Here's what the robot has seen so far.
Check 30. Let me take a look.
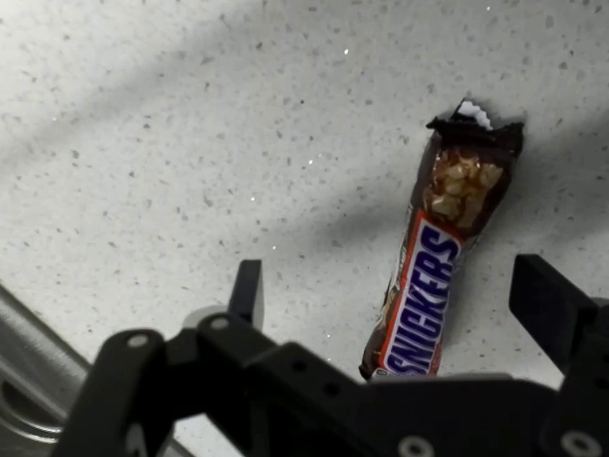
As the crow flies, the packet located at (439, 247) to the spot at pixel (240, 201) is 79 mm.
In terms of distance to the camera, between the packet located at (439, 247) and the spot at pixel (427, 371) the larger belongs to the spot at pixel (427, 371).
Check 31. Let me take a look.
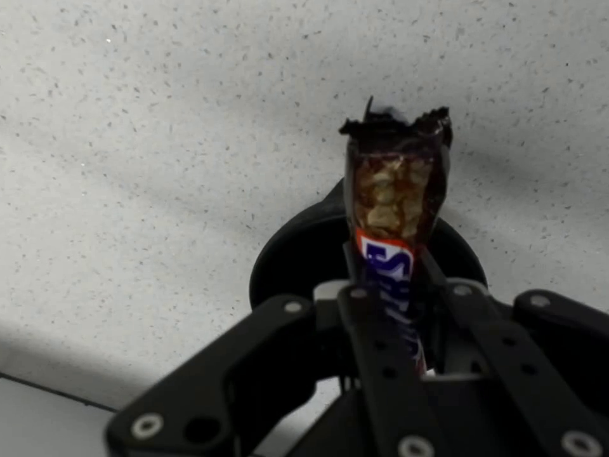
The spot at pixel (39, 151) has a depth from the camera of 277 mm.
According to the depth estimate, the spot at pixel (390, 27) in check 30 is 153 mm from the camera.
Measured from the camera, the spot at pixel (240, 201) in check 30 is 187 mm away.
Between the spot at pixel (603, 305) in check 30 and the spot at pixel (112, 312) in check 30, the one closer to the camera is the spot at pixel (603, 305) in check 30.
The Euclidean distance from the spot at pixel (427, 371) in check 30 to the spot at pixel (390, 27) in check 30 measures 137 mm.
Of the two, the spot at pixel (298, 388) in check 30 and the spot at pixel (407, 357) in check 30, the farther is the spot at pixel (407, 357) in check 30.
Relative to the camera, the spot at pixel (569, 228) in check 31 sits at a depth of 273 mm.
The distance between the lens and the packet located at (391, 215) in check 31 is 143 mm.
